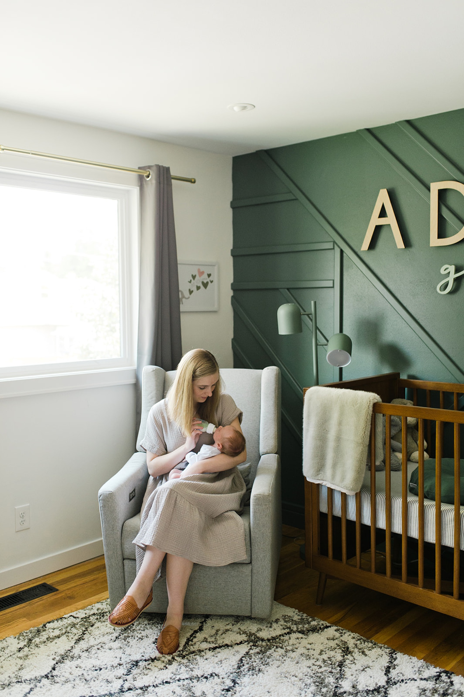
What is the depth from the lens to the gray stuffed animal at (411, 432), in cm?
275.8
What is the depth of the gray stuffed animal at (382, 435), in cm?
269.9
